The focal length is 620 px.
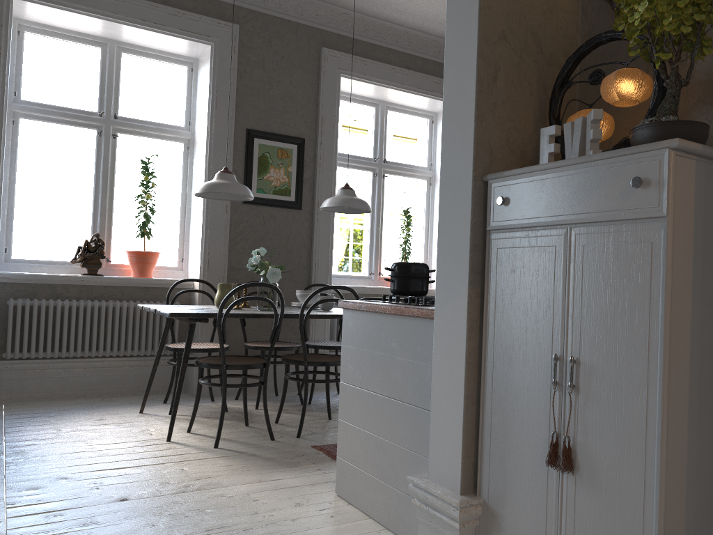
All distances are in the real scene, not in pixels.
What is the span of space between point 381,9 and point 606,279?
14.6 feet

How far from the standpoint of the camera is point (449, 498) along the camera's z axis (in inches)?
74.1

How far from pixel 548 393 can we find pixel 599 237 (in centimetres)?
45

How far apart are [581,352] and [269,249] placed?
12.6ft

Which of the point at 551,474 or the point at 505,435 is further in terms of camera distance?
the point at 505,435

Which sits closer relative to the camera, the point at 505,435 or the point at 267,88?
the point at 505,435

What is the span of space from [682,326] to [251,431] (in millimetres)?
2904

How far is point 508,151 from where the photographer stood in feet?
6.61

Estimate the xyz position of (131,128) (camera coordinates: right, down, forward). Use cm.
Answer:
(-201, -111, 492)

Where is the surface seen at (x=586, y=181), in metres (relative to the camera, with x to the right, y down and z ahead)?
(0.53, -0.22, 1.61)

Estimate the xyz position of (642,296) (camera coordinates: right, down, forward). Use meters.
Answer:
(0.61, 0.07, 1.46)

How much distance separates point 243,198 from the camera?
13.6 ft

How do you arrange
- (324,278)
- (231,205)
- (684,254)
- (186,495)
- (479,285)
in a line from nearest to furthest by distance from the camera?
(684,254)
(479,285)
(186,495)
(231,205)
(324,278)

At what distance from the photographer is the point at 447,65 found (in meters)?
2.08

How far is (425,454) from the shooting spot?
216cm

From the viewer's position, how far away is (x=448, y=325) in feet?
6.58

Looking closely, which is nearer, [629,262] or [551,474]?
[629,262]

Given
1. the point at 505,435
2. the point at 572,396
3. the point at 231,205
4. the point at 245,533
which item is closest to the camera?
the point at 572,396

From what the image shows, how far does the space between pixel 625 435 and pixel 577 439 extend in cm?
15

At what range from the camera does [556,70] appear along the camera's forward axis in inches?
83.9

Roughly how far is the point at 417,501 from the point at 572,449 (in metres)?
0.65

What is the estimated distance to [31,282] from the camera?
4.41 meters

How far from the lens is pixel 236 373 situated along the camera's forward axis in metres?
4.97
